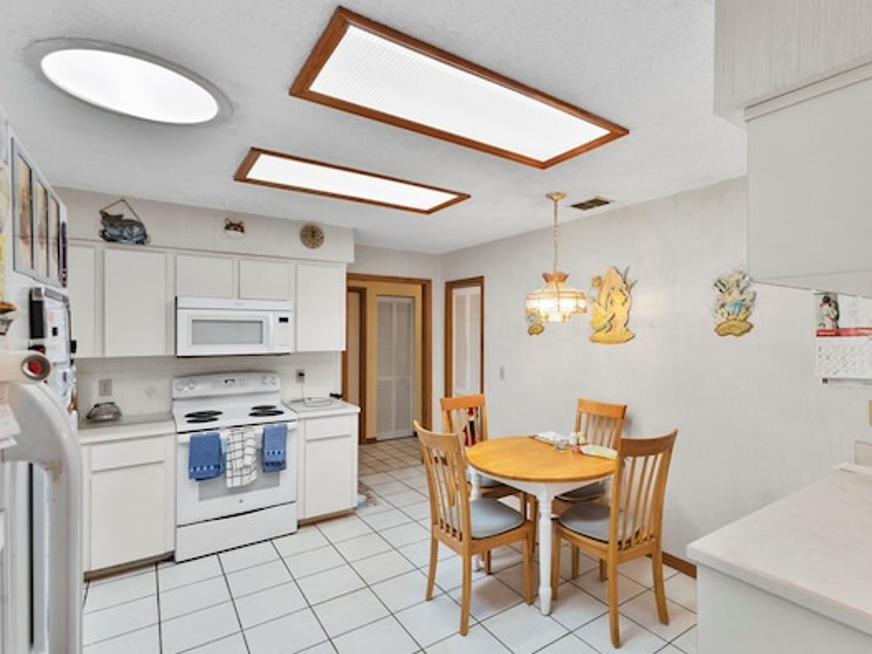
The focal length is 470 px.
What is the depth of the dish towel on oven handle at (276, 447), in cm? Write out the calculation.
Edges: (274, 424), (274, 472)
Physical size ≈ 33.8 cm
Apparent size = 472 - 424 = 48 px
Depth = focal length · physical size / apparent size = 470 · 33.8 / 48 = 331.0 cm
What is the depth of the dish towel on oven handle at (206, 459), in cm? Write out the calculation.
Edges: (206, 432), (206, 480)
Physical size ≈ 31.2 cm
Apparent size = 480 - 432 = 48 px
Depth = focal length · physical size / apparent size = 470 · 31.2 / 48 = 305.5 cm
